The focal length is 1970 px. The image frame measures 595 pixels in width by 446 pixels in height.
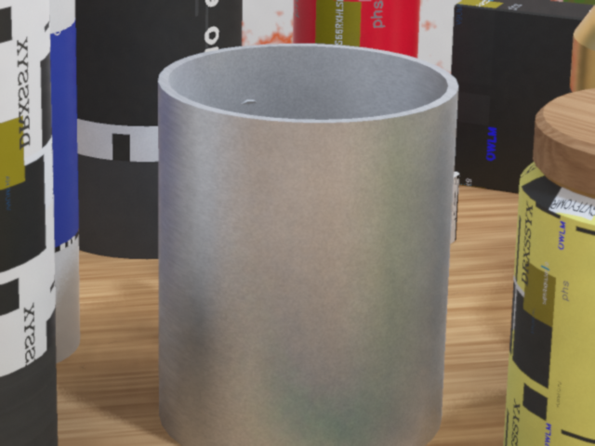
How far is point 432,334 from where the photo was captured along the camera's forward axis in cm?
60.6

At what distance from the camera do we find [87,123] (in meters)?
0.756

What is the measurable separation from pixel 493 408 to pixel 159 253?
0.402ft

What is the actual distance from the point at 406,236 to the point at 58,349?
0.149 metres

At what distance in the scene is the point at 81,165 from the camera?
0.764 m

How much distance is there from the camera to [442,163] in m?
0.589

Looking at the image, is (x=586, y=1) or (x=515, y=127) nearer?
(x=515, y=127)

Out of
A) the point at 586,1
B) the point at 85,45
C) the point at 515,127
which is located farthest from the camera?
the point at 586,1

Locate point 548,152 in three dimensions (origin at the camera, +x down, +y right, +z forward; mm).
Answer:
(-19, 68, 534)

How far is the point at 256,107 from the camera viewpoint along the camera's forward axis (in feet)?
2.118

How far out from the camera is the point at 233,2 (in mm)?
758

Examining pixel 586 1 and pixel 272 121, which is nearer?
pixel 272 121

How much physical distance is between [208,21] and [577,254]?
26.1cm

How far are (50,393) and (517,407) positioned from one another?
13.9 centimetres

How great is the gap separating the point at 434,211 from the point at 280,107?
0.269 feet

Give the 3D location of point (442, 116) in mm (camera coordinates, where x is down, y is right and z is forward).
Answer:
(-31, 43, 582)

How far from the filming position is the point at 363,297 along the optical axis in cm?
58.0

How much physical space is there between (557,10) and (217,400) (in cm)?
30.6

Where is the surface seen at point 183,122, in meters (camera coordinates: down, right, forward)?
(-0.030, -0.033, 0.578)

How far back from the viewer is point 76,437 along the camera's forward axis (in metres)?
0.617

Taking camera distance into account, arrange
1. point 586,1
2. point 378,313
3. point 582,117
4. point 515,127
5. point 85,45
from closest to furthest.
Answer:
point 582,117 → point 378,313 → point 85,45 → point 515,127 → point 586,1

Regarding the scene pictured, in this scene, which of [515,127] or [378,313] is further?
[515,127]

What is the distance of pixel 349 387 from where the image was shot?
58.8 cm
